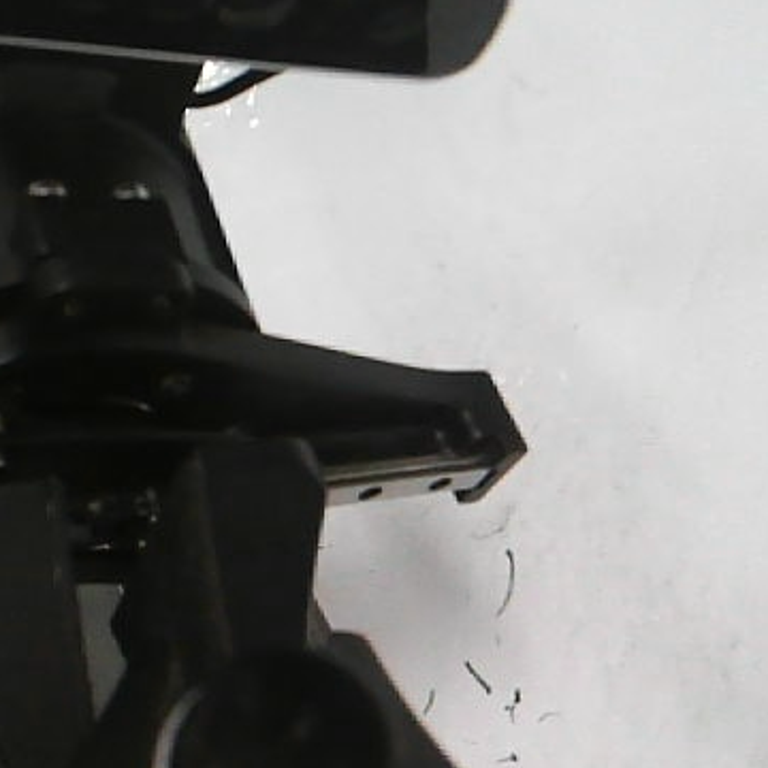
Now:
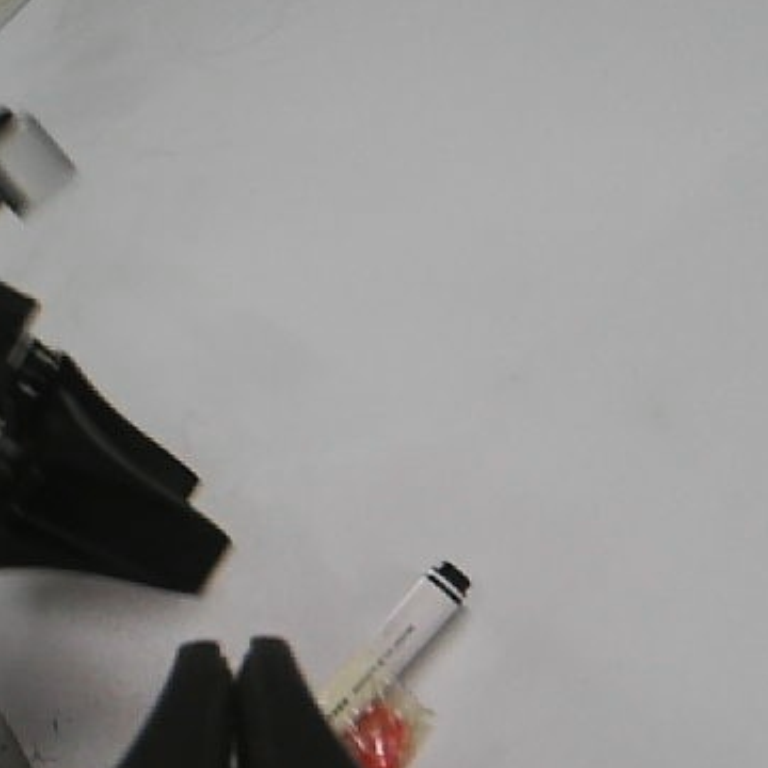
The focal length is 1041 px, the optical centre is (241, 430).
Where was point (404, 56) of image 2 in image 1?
out of view
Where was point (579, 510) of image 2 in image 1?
out of view
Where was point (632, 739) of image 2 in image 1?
out of view
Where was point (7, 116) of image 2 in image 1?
moved
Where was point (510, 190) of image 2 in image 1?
out of view
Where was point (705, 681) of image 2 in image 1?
out of view
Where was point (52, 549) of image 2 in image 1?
moved
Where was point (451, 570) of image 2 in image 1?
out of view
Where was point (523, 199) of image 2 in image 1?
out of view
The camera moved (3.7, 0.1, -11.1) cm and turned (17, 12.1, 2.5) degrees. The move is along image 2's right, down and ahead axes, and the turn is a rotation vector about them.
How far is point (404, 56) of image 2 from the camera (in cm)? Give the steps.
Same point in image 1: out of view, so can't triangulate
Depth ≈ 53.4 cm
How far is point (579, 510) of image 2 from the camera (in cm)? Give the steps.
Same point in image 1: out of view, so can't triangulate
Depth ≈ 35.4 cm
